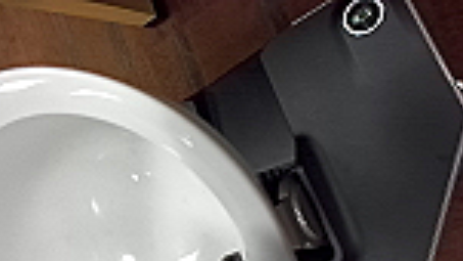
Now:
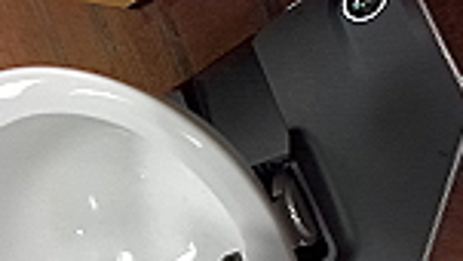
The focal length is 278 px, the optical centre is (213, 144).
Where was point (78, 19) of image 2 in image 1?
[97, 37]
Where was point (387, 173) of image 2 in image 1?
[390, 177]
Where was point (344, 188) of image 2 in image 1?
[349, 193]
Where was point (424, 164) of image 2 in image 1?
[426, 168]
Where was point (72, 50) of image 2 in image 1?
[90, 66]
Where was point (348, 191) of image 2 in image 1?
[352, 196]
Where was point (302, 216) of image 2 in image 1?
[308, 219]
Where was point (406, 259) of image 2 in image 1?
out of view
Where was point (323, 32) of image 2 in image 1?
[326, 45]
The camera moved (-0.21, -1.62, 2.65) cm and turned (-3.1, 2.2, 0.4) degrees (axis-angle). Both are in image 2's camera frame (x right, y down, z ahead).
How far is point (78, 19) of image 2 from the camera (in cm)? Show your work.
Same point in image 1: (97, 37)
Lens distortion: small
With the camera's turn undone = (97, 37) rotated by (3.1, -2.2, -0.4) degrees = (81, 18)
Shift in x = 81 - 78 = 3 px, too small to triangulate
Depth ≈ 109.9 cm
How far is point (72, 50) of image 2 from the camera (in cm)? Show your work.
Same point in image 1: (90, 66)
Lens distortion: small
With the camera's turn undone = (90, 66) rotated by (3.1, -2.2, -0.4) degrees = (74, 49)
Shift in x = 74 - 72 = 2 px, too small to triangulate
Depth ≈ 117.5 cm
